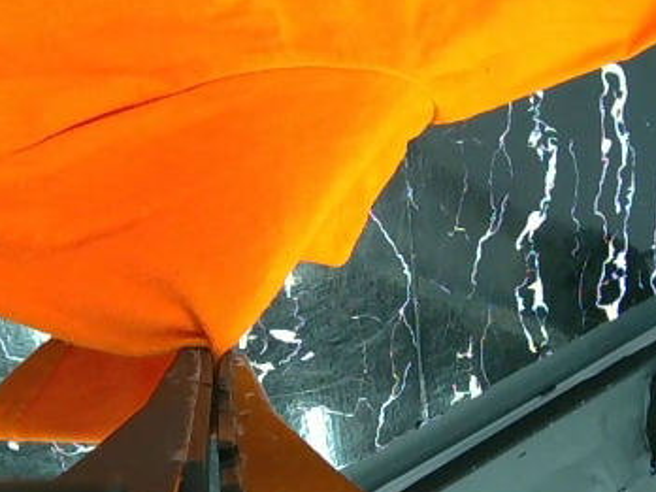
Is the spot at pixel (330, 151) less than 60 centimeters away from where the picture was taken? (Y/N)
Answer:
Y.
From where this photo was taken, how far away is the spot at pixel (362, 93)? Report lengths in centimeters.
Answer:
About 26.4 centimeters.
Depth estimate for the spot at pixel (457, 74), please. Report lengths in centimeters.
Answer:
Maybe 29.5 centimeters.
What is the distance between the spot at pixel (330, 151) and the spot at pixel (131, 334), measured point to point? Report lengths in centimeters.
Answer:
~10.5 centimeters
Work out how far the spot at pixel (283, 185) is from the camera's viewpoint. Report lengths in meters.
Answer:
Close to 0.221 meters.
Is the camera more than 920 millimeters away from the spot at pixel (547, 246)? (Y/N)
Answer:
N.
